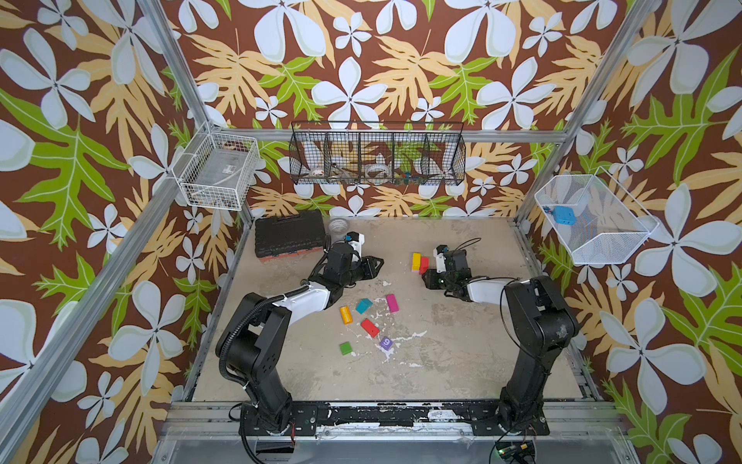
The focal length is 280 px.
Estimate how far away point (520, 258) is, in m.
1.110
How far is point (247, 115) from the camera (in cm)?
90.8
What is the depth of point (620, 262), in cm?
74.4
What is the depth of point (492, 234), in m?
1.197
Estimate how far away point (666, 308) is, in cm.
63.2
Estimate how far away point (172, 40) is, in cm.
74.9
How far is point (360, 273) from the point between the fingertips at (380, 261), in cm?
12.1
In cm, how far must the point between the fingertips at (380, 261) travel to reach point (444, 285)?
21.4
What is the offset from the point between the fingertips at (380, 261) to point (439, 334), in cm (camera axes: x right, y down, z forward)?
18.9, 23.5, -0.2
